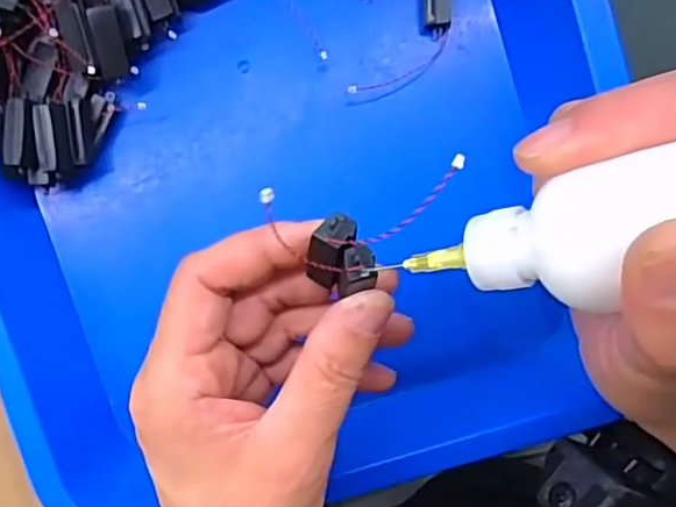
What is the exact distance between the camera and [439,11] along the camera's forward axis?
0.31 m

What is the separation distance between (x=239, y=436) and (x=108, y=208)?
0.15 meters

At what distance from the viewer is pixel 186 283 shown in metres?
0.21

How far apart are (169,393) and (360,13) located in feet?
0.64

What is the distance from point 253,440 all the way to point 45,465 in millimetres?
114

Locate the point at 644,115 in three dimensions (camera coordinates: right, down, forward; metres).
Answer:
(0.062, -0.027, 0.150)

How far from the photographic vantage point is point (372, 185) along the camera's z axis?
309 millimetres

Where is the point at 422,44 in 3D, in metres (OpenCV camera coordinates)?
(0.035, -0.089, 0.316)

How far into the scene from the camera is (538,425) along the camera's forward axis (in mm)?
273

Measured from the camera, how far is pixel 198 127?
0.31 metres

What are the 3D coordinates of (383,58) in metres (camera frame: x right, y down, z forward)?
(0.018, -0.084, 0.315)

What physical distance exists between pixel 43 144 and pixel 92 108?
0.03 metres

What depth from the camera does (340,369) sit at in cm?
20.7

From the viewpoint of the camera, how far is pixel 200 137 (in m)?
0.31

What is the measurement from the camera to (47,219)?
1.017 ft

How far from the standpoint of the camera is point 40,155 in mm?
282
